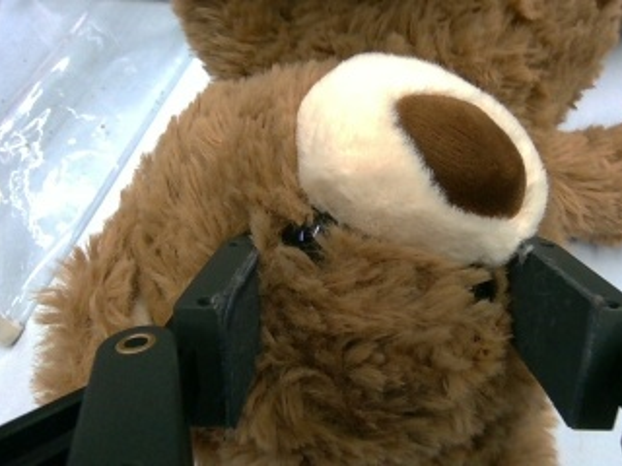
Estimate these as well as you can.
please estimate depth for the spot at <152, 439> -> 4.9 cm
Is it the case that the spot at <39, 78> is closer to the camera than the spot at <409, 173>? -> No
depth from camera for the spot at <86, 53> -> 30.1 cm
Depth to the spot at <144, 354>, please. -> 6.4 cm
